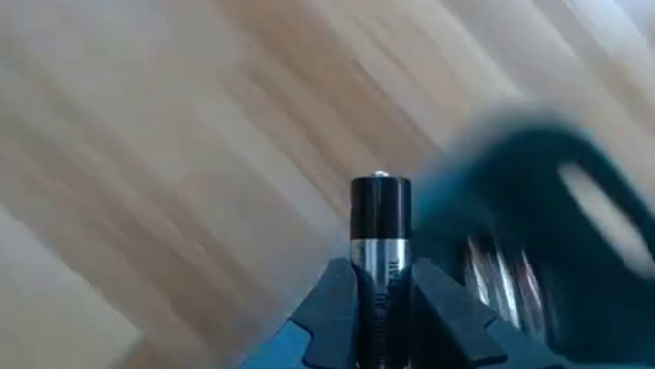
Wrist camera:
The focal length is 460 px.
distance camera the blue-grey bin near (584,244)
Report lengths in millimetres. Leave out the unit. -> 249
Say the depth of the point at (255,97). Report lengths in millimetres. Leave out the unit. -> 224
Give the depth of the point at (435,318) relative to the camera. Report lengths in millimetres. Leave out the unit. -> 74
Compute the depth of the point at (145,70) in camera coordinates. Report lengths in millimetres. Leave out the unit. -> 215
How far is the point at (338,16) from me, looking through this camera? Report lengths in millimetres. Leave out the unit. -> 235
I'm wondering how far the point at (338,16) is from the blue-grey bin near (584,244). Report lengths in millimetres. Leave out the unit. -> 181
